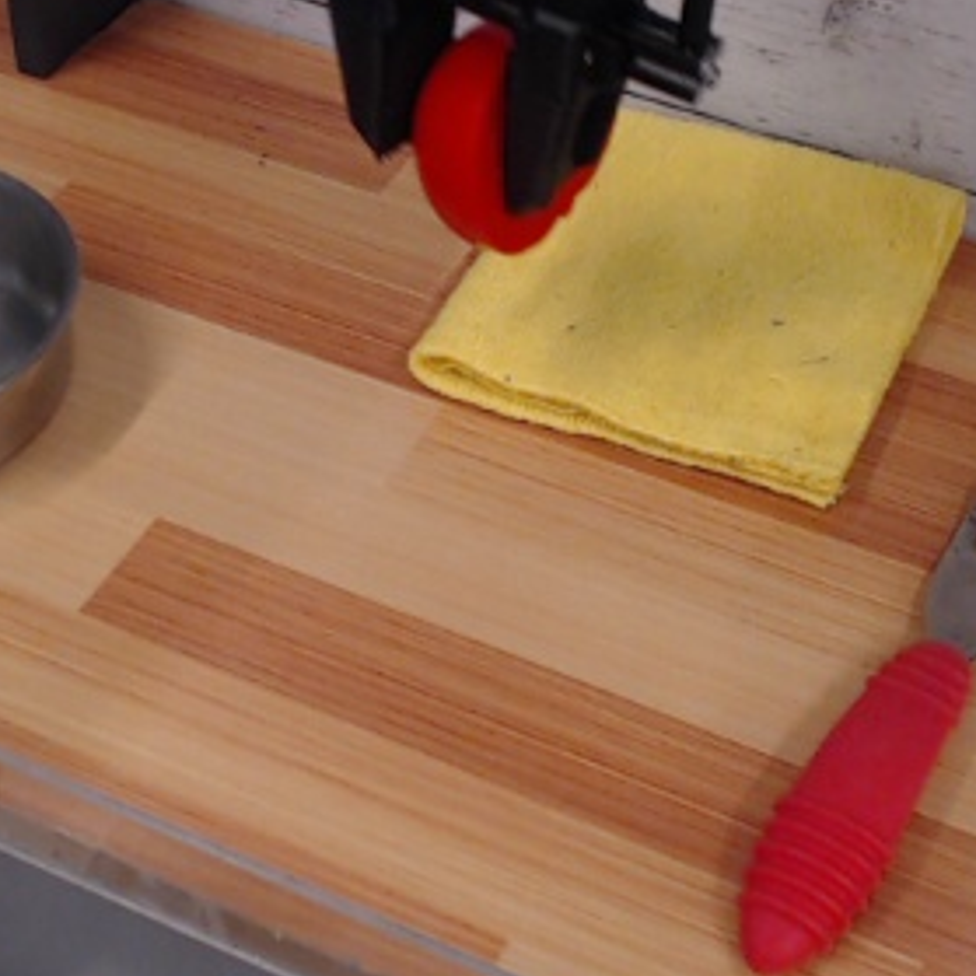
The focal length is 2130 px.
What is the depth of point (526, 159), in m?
0.428
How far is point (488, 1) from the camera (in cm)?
42.0
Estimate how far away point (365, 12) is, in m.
0.426
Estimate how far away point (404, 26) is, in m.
0.439
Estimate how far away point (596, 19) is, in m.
0.402
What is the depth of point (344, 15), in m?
0.430
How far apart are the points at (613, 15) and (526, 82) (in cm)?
2.2
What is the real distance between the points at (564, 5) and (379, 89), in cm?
5.2
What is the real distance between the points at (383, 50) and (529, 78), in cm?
3.7
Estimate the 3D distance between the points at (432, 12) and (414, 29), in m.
0.007
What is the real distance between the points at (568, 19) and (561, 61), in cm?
0.8
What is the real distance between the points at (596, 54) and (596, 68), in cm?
0.4
